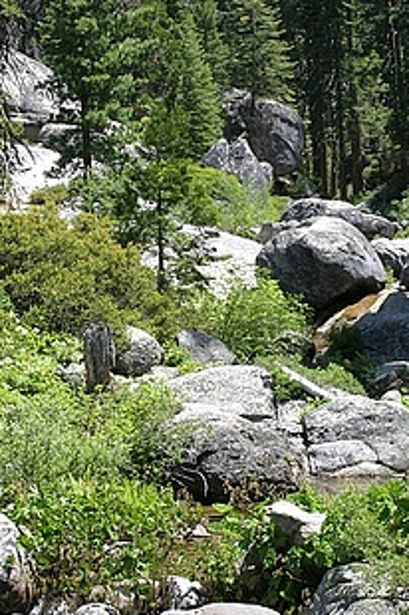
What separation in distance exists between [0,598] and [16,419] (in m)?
2.51

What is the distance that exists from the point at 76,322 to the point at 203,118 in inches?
908

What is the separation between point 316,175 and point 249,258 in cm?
2067

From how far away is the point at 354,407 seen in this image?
12.3 m

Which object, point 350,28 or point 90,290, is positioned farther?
point 350,28

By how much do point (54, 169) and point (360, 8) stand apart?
65.5 ft

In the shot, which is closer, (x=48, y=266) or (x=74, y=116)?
(x=48, y=266)

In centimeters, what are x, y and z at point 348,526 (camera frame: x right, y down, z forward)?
(97, 148, 732)

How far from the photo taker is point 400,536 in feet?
23.1

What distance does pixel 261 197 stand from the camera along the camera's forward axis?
1403 inches

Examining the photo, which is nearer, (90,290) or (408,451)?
(408,451)

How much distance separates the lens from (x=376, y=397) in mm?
15120

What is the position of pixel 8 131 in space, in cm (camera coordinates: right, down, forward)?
(-338, -304, 1848)

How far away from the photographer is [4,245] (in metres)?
15.3

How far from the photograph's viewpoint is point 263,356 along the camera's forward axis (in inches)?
627

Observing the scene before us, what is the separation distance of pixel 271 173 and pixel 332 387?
2564 centimetres

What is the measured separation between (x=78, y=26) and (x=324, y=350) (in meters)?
10.3

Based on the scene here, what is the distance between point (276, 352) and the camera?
16478 mm

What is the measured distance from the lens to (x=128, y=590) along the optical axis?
7.83 meters

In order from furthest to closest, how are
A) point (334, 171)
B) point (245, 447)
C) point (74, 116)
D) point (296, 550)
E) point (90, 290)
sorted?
point (334, 171) > point (74, 116) > point (90, 290) > point (245, 447) > point (296, 550)

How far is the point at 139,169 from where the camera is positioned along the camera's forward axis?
59.4 feet

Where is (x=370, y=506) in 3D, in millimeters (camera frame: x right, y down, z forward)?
(1154, 1388, 7548)

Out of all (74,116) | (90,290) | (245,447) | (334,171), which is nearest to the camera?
(245,447)
